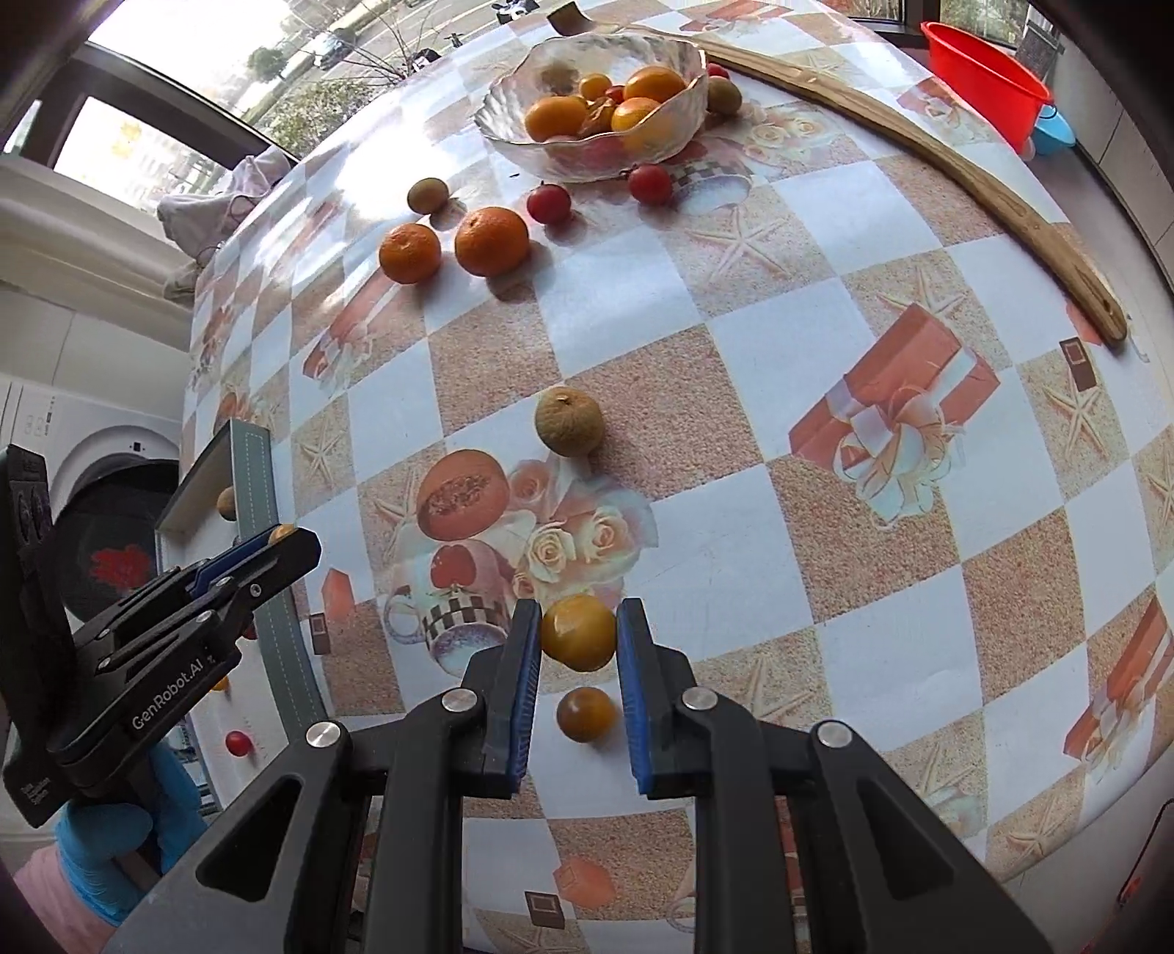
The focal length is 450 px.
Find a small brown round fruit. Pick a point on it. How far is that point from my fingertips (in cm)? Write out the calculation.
Where the fingertips would meet: at (579, 625), depth ≈ 12.9 cm
Small brown round fruit: at (569, 419), depth ≈ 16.3 cm
Ahead = object depth - fingertip depth = 16.3 - 12.9 = 3.4 cm
Right of the fingertips ≈ -0.4 cm
Down from the fingertips ≈ -6.6 cm
Total distance = √(ahead² + right² + down²) = √(3.4² + (-0.4)² + (-6.6)²) = 7.4 cm
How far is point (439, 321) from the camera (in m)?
0.22
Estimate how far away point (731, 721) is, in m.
0.07
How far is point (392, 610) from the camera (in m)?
0.21
